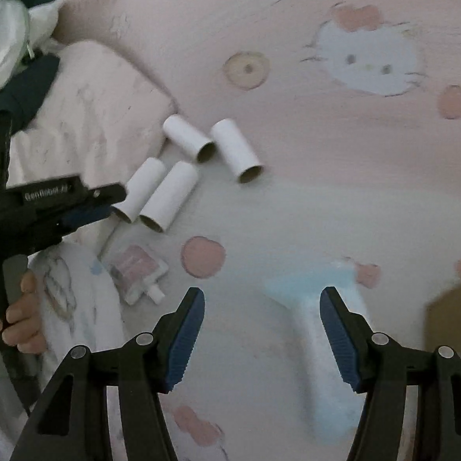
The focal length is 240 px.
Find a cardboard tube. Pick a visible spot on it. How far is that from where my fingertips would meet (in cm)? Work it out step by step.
Where the fingertips would meet: pixel (262, 292), depth ≈ 12.9 cm
Cardboard tube: pixel (177, 185), depth ≈ 30.4 cm
Ahead = object depth − fingertip depth = 30.4 − 12.9 = 17.5 cm
Right of the fingertips ≈ -11.0 cm
Down from the fingertips ≈ -9.0 cm
Total distance = √(ahead² + right² + down²) = √(17.5² + (-11.0)² + (-9.0)²) = 22.5 cm
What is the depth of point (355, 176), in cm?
33.8
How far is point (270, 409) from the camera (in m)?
0.183
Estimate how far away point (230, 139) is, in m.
0.338
